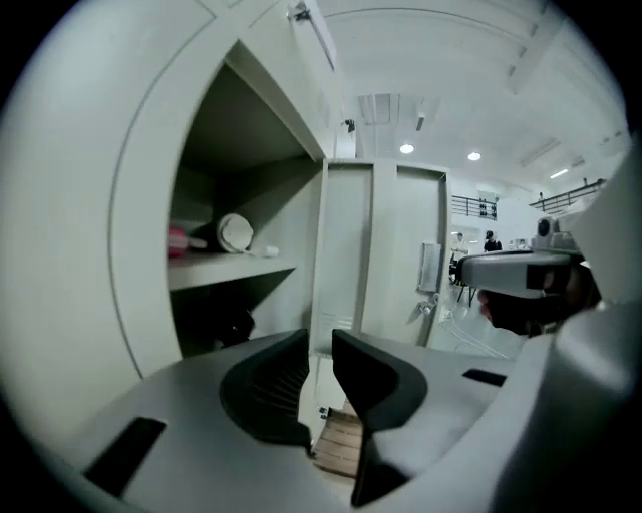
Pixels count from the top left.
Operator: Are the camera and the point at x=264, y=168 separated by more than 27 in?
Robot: no
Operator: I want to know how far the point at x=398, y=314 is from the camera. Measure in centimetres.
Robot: 27.5 cm
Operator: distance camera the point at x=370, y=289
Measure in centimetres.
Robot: 27.0 cm
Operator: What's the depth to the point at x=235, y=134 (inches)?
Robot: 8.3 in
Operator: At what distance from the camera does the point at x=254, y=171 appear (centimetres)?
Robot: 36.7 cm
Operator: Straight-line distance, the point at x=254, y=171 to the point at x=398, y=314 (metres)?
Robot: 0.498 m
